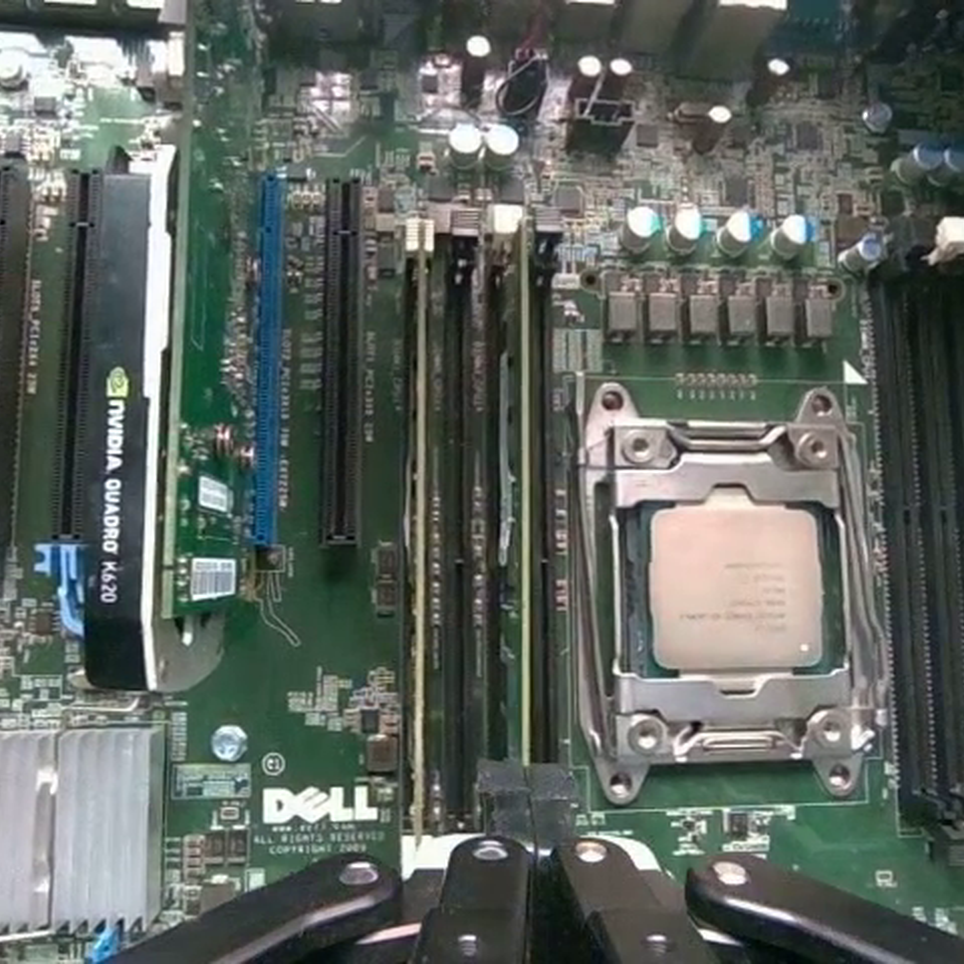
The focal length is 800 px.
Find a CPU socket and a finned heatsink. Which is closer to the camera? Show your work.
CPU socket: at (740, 583), depth ≈ 19.4 cm
Finned heatsink: at (47, 824), depth ≈ 17.1 cm
Compare the depths: 17.1 < 19.4
Answer: finned heatsink
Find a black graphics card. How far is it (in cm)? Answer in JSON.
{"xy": [119, 402], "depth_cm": 12.4}
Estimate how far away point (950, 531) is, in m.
0.21
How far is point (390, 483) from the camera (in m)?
0.20
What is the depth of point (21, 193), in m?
0.19
